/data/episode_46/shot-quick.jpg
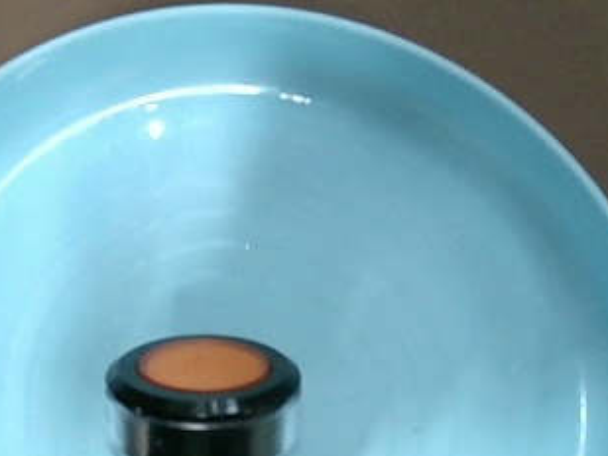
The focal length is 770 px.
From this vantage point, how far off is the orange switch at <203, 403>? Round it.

5 in

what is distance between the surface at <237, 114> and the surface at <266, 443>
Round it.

3 in

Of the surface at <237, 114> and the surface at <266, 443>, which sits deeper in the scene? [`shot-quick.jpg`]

the surface at <237, 114>

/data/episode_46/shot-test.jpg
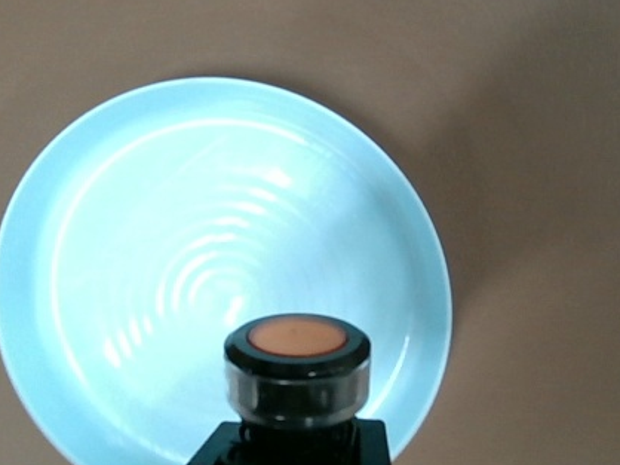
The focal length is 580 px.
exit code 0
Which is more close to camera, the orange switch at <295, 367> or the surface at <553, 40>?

the orange switch at <295, 367>

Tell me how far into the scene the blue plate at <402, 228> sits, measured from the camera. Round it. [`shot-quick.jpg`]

6 in

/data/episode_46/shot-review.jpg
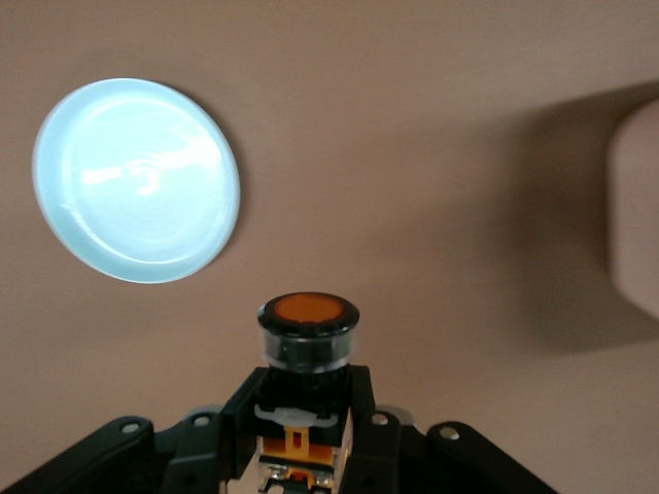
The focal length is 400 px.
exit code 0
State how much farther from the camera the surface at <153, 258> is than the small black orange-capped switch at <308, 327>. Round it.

11 in

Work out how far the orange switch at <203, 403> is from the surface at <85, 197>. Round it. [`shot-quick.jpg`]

3 in

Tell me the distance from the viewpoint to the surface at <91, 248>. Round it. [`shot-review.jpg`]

15 in

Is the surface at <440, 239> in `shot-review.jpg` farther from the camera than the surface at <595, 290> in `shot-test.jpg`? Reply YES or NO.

YES

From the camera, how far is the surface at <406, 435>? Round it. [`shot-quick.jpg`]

7 in

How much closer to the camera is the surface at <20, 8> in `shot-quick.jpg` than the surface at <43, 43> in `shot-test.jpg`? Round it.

3 in

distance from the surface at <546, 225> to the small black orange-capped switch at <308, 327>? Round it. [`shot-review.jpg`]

13 in

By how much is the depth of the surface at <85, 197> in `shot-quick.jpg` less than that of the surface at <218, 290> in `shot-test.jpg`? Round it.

3 in

